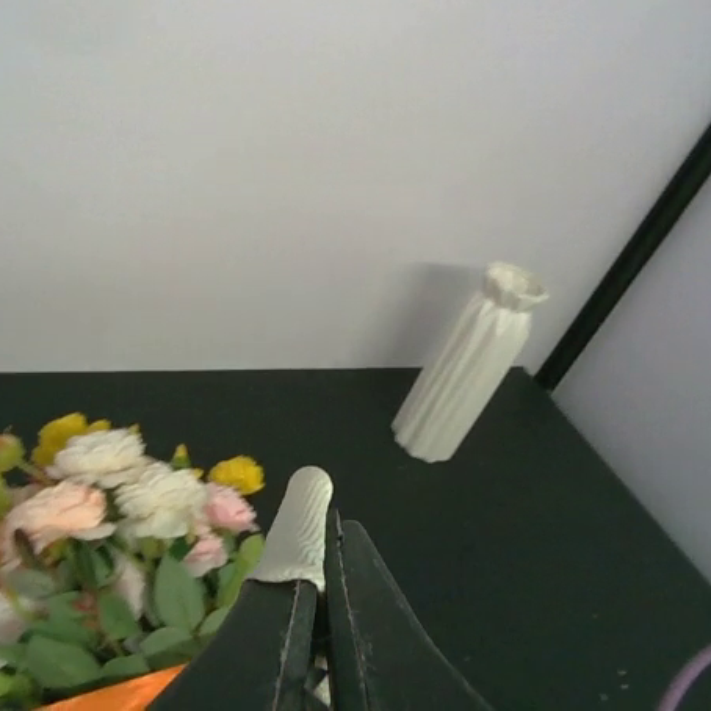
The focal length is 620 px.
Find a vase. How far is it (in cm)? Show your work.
Location: (461, 378)
Edges: (411, 455), (527, 272)
Span in the image = sqrt((527 - 411)^2 + (455 - 272)^2) = 217 px
Physical span: about 24.9 cm
Depth = focal length * physical span / span in the image = 620 * 24.9 / 217 = 71.1 cm
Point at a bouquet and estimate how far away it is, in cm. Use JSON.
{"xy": [108, 555], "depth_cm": 41.0}
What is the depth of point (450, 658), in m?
0.538
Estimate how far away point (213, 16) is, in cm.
49.2
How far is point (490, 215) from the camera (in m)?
0.745
